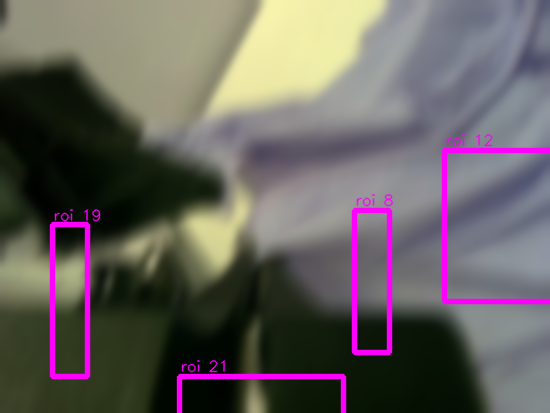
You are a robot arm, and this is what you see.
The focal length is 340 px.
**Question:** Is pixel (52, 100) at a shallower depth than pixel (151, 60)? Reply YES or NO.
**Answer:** YES

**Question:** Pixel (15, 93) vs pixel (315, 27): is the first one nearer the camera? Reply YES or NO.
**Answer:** YES

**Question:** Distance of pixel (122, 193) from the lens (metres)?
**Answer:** about 0.183 m

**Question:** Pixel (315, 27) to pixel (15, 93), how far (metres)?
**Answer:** about 0.483 m

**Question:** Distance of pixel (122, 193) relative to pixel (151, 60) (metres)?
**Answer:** about 0.598 m

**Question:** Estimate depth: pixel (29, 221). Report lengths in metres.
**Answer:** about 0.176 m

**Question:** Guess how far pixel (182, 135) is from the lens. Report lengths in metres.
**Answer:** about 0.185 m

